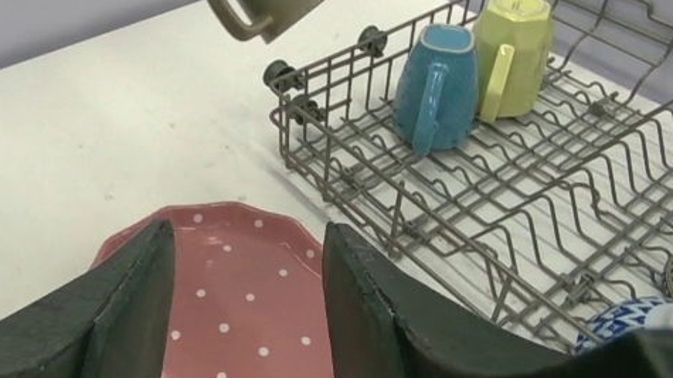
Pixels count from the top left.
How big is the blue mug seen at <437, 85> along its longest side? 11.9 cm
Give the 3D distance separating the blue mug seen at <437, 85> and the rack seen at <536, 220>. 15.1 cm
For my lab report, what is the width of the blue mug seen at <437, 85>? 7.5 cm
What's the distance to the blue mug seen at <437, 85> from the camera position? 55.6 cm
